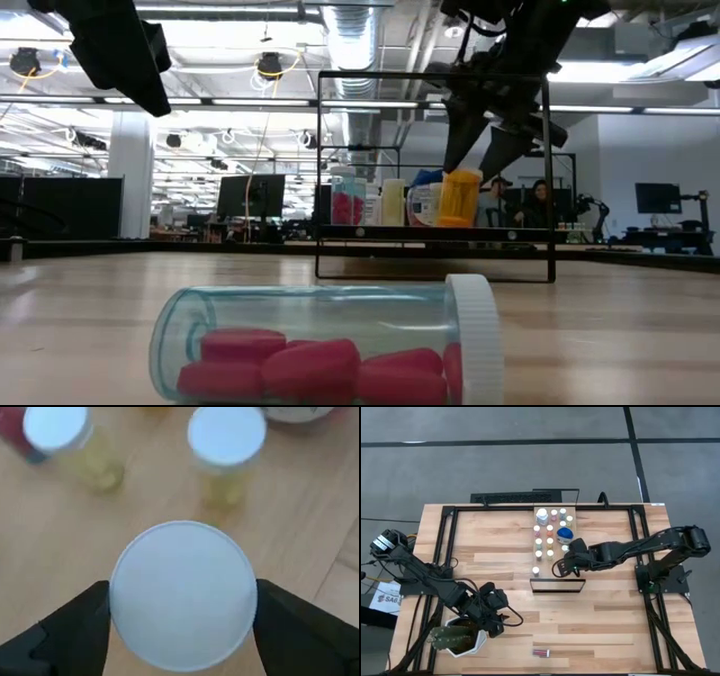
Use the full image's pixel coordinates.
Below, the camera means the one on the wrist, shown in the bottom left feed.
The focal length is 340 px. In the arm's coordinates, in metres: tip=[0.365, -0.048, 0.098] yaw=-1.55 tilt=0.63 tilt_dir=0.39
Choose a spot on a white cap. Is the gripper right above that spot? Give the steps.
White cap: at (121, 608)
Spot straight below the gripper: (179, 595)
Gap right in the image ≈ -0.015 m
Gap up in the image ≈ -0.004 m
Image right, in the arm's axes = (cos(yaw), sin(yaw)) = (cos(-1.55), sin(-1.55)) = (0.021, -1.000)
Image up, in the arm's axes = (-sin(yaw), cos(yaw)) = (1.000, 0.021)
Move = gap right × image right + gap up × image up = -0.015 × (0.021, -1.000) + (-0.004) × (1.000, 0.021) = (-0.004, 0.015) m
Target = tip + move = (0.365, -0.048) + (-0.004, 0.015) = (0.361, -0.033) m
Length of the move = √((-0.004)² + 0.015²) = 0.016 m
Lined up (within 0.02 m)? 0.016 < 0.02, so yes
